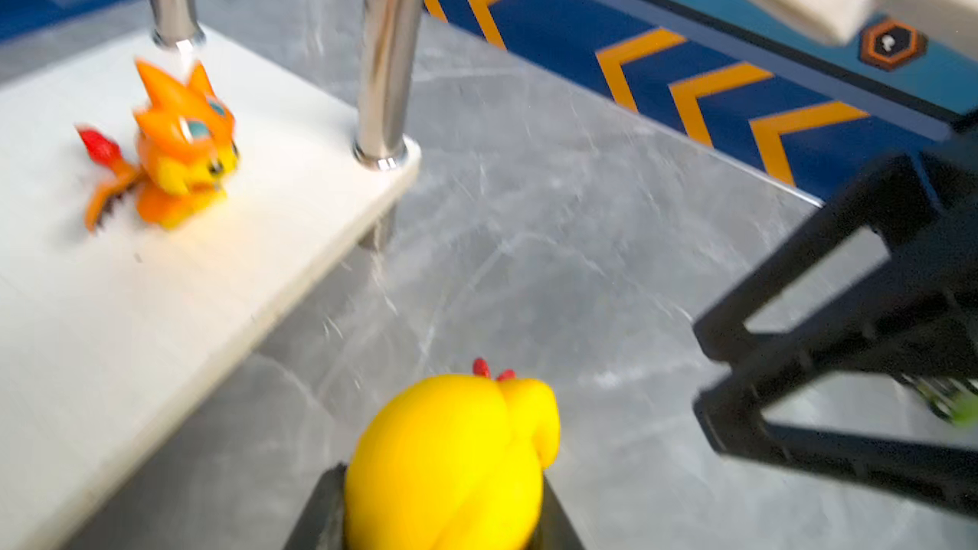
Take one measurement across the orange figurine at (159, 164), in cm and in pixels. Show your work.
Physical size ≈ 6.5 cm
Endpoints: (152, 65), (164, 227)
Size in the image = √((164 − 152)² + (227 − 65)²) = 162 px
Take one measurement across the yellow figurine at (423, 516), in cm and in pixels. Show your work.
Physical size ≈ 2.8 cm
Endpoints: (345, 516), (538, 516)
Size in the image = 538 − 345 = 193 px
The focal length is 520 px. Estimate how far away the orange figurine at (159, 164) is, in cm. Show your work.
Depth = focal length × physical size / size in the image = 520 × 6.5 / 162 = 20.9 cm
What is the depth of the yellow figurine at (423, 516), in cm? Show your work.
Depth = focal length × physical size / size in the image = 520 × 2.8 / 193 = 7.5 cm
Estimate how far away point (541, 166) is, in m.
0.411
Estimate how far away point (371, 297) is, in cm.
30.1
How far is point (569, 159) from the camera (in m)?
0.424
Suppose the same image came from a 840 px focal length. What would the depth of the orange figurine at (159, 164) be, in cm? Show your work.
Depth = focal length × physical size / size in the image = 840 × 6.5 / 162 = 33.7 cm
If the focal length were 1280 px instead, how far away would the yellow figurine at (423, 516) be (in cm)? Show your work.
Depth = focal length × physical size / size in the image = 1280 × 2.8 / 193 = 18.6 cm
